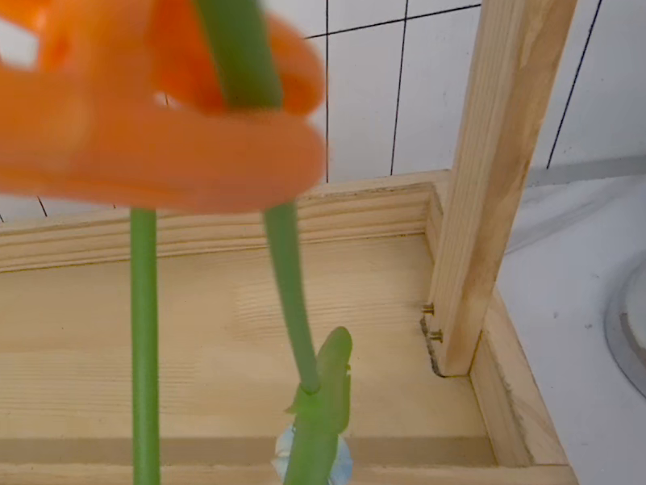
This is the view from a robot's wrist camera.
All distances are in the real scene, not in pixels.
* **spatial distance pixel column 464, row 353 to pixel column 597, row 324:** 10.5 centimeters
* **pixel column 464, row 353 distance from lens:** 38.1 centimeters
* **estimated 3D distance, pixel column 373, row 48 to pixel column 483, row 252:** 21.9 centimeters
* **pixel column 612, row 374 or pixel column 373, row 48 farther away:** Pixel column 373, row 48
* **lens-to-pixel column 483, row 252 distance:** 32.2 centimeters
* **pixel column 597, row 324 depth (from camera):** 43.5 centimeters
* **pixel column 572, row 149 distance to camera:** 53.2 centimeters
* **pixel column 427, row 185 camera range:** 45.7 centimeters
